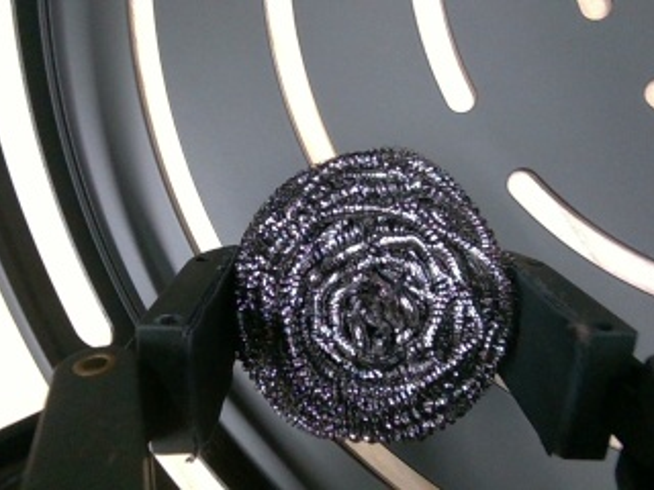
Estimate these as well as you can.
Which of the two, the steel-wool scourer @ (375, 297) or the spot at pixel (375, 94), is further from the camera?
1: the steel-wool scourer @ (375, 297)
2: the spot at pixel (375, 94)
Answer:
2: the spot at pixel (375, 94)
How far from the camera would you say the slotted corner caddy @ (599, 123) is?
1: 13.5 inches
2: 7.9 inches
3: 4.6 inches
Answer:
3: 4.6 inches
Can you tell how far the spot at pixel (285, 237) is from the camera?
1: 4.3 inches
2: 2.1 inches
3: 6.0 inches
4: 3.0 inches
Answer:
4: 3.0 inches
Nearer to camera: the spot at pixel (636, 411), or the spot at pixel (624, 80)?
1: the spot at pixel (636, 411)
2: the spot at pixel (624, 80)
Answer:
1: the spot at pixel (636, 411)
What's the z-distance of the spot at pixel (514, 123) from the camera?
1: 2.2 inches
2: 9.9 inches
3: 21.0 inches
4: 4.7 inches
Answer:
4: 4.7 inches
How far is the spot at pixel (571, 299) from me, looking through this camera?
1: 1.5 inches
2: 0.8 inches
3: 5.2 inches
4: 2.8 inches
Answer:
4: 2.8 inches
